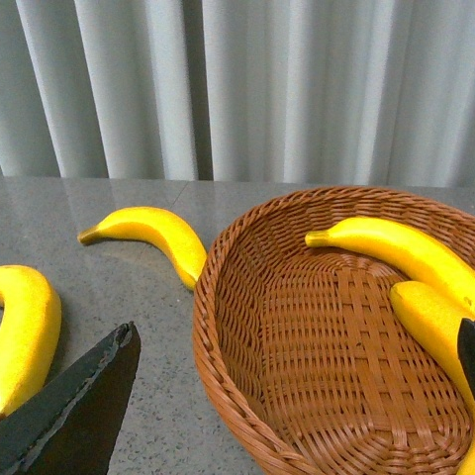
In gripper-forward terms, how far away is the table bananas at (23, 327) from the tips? roughly 5.4 inches
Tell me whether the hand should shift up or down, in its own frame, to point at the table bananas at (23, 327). down
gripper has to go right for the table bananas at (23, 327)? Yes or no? no
